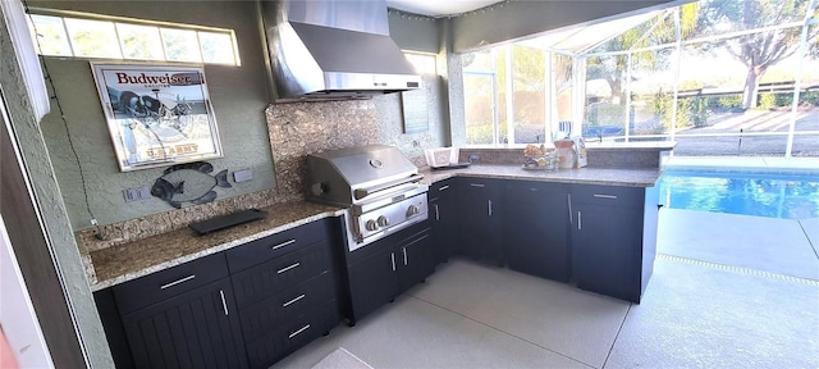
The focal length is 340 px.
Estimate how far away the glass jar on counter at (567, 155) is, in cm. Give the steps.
Edge pixels: (563, 138), (569, 169)
Actual span ≈ 26.6 cm
Span in pixels = √((569 - 563)² + (169 - 138)²) = 32 px
Depth = focal length · actual span / span in pixels = 340 · 26.6 / 32 = 282.6 cm
